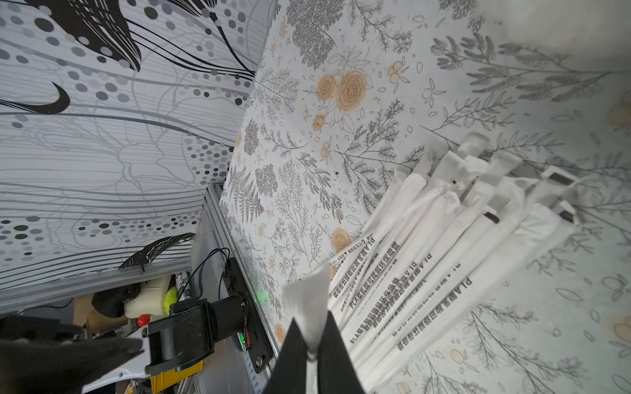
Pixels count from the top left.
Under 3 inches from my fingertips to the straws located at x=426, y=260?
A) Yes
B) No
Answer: B)
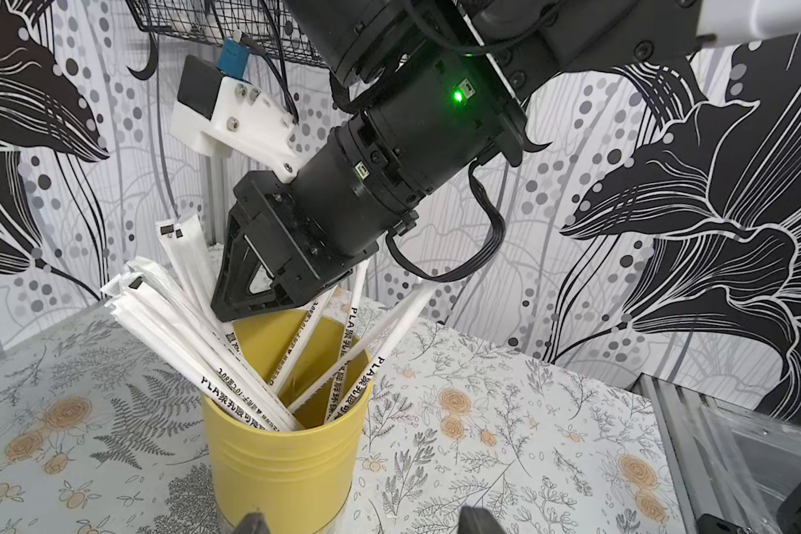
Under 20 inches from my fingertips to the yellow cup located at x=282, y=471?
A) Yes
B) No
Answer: A)
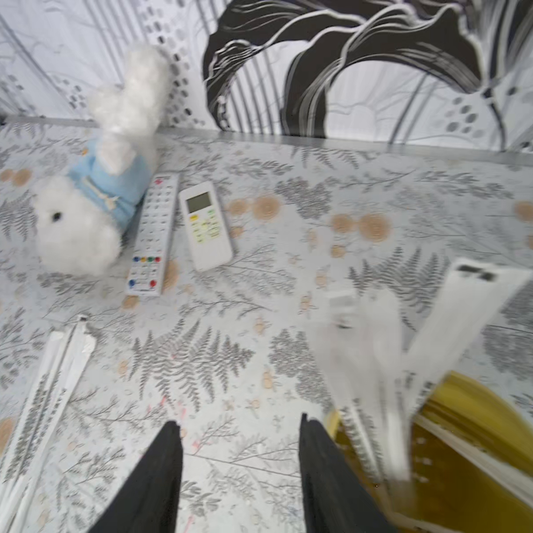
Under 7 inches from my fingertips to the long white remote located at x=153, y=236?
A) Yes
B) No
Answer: B)
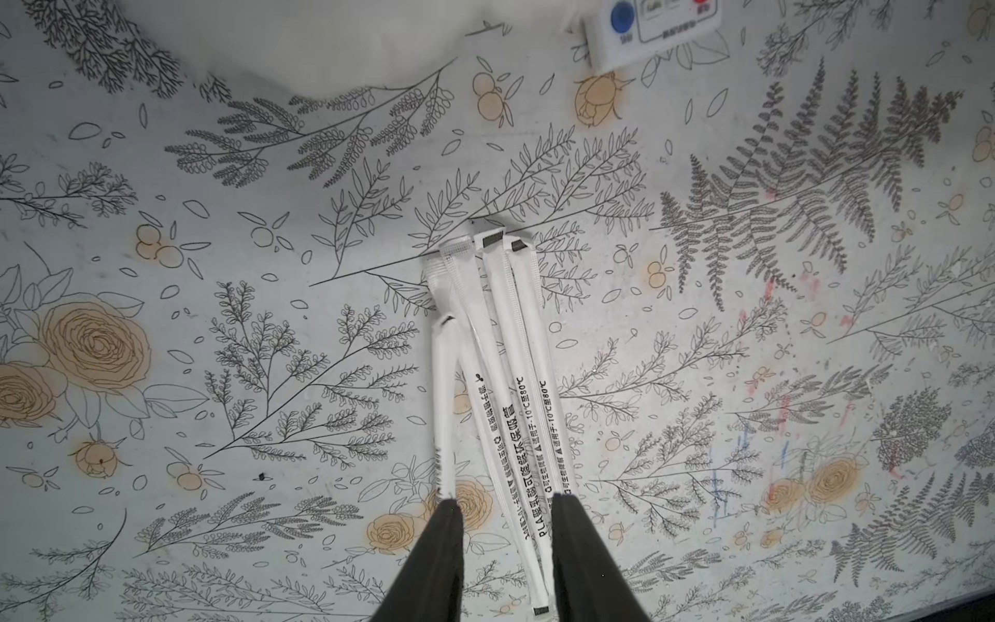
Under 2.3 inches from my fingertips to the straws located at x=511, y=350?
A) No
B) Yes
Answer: A)
